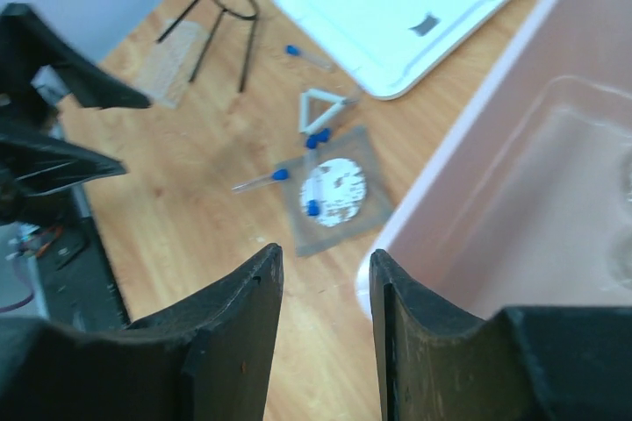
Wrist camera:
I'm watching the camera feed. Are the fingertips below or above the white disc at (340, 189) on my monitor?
In the image, the fingertips are below the white disc at (340, 189).
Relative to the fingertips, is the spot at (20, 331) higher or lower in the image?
In the image, the spot at (20, 331) appears lower than the fingertips.
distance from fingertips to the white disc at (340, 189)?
roughly 29.5cm
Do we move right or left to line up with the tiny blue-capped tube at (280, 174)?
Should be left.
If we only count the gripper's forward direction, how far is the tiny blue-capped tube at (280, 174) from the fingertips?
Approx. 24.0cm.
